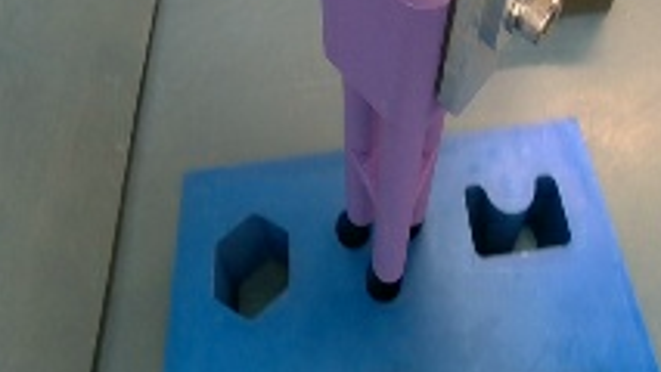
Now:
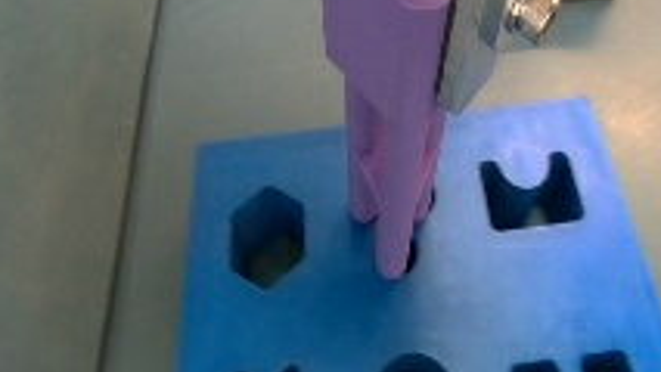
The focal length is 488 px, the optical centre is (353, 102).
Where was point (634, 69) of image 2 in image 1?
[628, 85]
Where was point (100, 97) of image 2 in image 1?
[93, 124]
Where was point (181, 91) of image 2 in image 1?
[174, 114]
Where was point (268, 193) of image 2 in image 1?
[254, 222]
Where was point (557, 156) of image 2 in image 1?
[543, 180]
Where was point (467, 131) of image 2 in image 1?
[453, 155]
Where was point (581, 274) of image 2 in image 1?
[567, 301]
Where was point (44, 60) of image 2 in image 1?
[36, 90]
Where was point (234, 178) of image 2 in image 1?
[221, 206]
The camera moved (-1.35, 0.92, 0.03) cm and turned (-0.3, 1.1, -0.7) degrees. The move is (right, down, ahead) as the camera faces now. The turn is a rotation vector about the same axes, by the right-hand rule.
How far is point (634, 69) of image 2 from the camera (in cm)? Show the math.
Same point in image 1: (628, 85)
Lens distortion: small, but non-square pixels can throw off triangulation
Depth ≈ 35.3 cm
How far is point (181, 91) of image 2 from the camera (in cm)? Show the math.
Same point in image 1: (174, 114)
Lens distortion: small
Corrected for the turn = (174, 114) rotated by (0.3, -1.1, 0.7) degrees = (163, 109)
Parallax in x = 163 - 181 = -18 px
Pixels from centre = 163 - 353 = -190 px
Depth = (focal length * move right - pixels from centre * move ahead) / parallax = (488 * (-1.35) - (-190) * 0.03) / (-18) = (-658.8 - (-5.7)) / (-18) = -653.1 / (-18) = 36.3 cm
